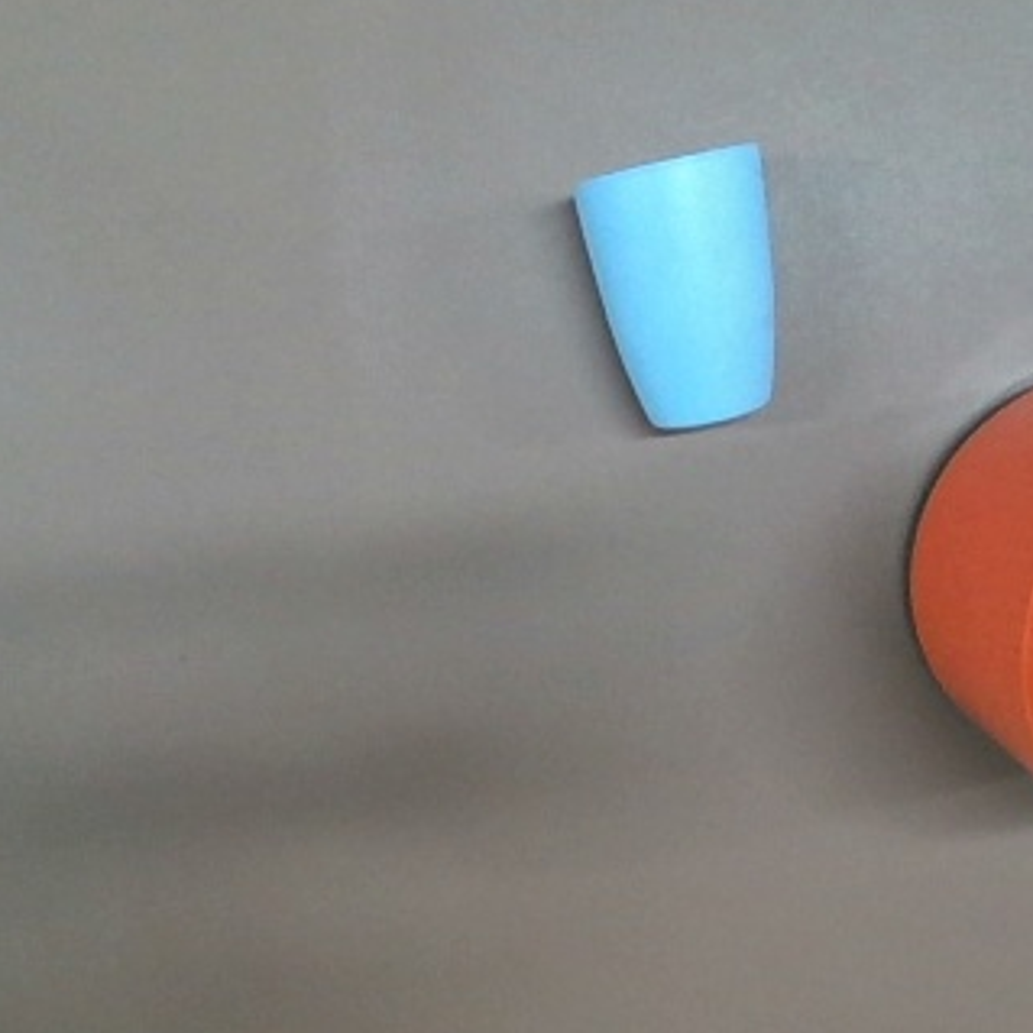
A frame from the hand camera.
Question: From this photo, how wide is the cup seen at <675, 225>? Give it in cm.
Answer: Approximately 7.0 cm.

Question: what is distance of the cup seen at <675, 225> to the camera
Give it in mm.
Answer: Approximately 501 mm.

